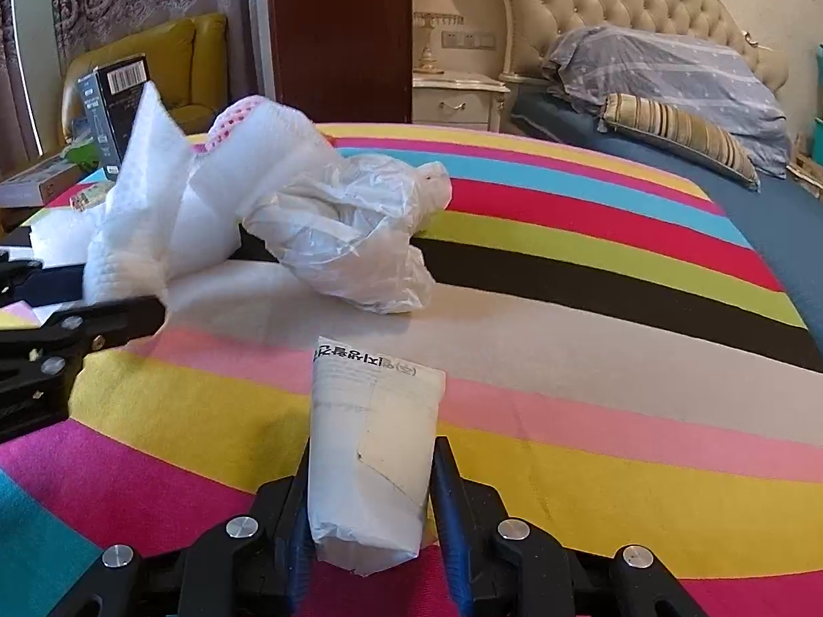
If something were placed exactly halfway between the striped worktop seen at (643, 477) and the small white packet seen at (374, 444), would it appear to the right of the striped worktop seen at (643, 477)? No
Should a gripper that must stay clear of the small white packet seen at (374, 444) avoid moving left from the striped worktop seen at (643, 477), as seen by the camera? Yes
